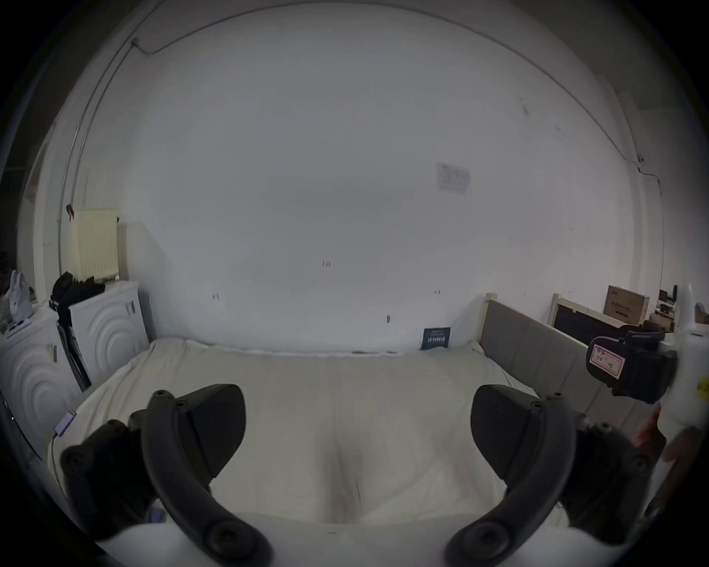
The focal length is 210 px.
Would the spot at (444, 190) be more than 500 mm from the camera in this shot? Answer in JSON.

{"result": true}

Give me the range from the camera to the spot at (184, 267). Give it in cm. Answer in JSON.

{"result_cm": 91.2}

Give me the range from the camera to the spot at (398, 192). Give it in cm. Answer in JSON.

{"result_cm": 98.7}

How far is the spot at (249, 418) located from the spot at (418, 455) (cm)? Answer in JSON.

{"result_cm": 52.8}

